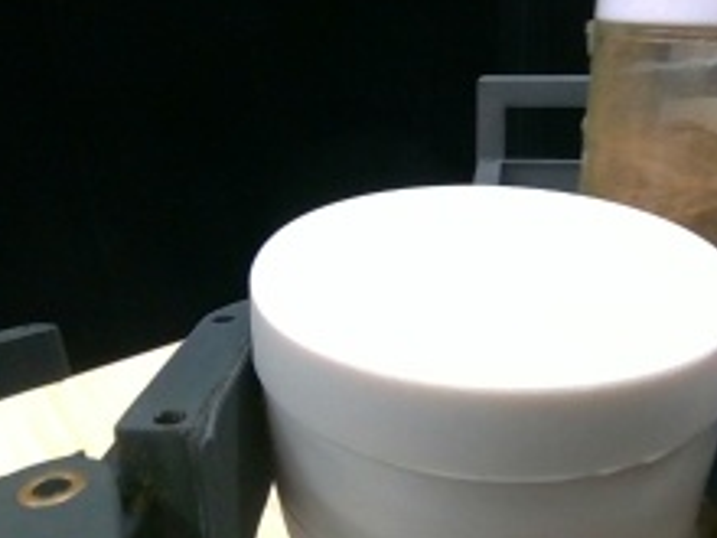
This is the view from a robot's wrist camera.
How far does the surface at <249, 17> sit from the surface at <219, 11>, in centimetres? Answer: 4.3 centimetres
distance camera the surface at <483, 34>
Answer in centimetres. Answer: Roughly 126.2 centimetres.
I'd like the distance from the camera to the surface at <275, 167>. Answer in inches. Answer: 45.2 inches from the camera.
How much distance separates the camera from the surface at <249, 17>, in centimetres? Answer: I'd say 105.4 centimetres.
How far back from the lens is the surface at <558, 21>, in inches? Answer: 52.4 inches from the camera.
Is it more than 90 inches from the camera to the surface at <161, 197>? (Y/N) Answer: N
